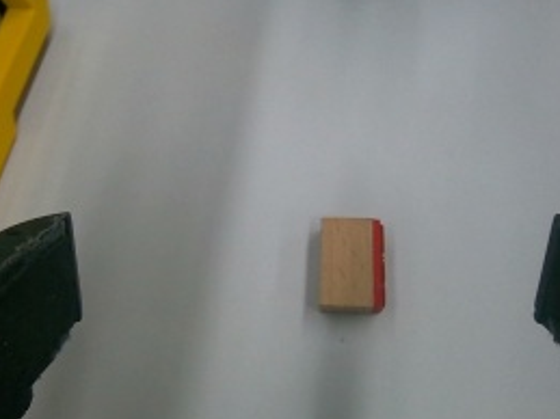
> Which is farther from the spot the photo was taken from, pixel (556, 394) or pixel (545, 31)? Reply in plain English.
For pixel (556, 394) versus pixel (545, 31), the deeper object is pixel (545, 31).
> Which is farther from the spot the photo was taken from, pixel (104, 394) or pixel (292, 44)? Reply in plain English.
For pixel (104, 394) versus pixel (292, 44), the deeper object is pixel (292, 44).
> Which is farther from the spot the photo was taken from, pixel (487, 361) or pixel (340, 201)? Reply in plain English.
For pixel (487, 361) versus pixel (340, 201), the deeper object is pixel (340, 201).
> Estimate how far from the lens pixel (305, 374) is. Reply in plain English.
From where the picture was taken, pixel (305, 374) is about 7.2 inches away.
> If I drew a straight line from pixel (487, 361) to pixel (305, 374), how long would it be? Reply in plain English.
The distance from pixel (487, 361) to pixel (305, 374) is 2.7 inches.
